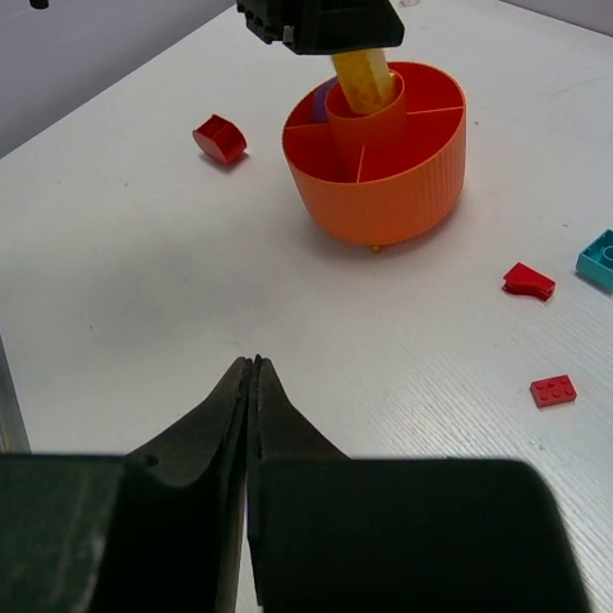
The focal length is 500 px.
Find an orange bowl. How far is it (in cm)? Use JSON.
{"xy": [378, 152], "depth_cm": 39.3}
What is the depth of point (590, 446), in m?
0.317
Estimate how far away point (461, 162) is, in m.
0.397
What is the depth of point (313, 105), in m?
0.434
